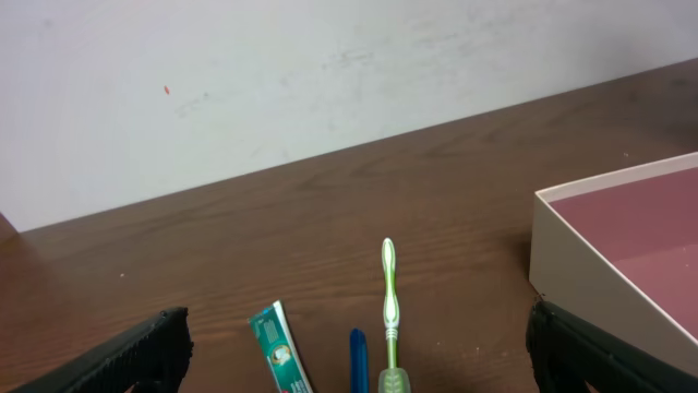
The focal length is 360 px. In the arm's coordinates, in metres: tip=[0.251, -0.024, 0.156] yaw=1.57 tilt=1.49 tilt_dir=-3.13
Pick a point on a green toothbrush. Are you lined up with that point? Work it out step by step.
Green toothbrush: pixel (394, 374)
Spot straight below the gripper: below the image
Error right in the image ≈ 0.001 m
Error up in the image ≈ 0.081 m
Image right, in the arm's axes = (cos(yaw), sin(yaw)) = (cos(1.57), sin(1.57)) = (0.001, 1.000)
Image up, in the arm's axes = (-sin(yaw), cos(yaw)) = (-1.000, 0.001)
Move = error right × image right + error up × image up = 0.001 × (0.001, 1.000) + 0.081 × (-1.000, 0.001) = (-0.081, 0.001) m
Goal = tip + move = (0.251, -0.024) + (-0.081, 0.001) = (0.170, -0.023) m
Length of the move = √((-0.081)² + 0.001²) = 0.081 m
Lined up (within 0.02 m)? 0.081 ≥ 0.02, so no
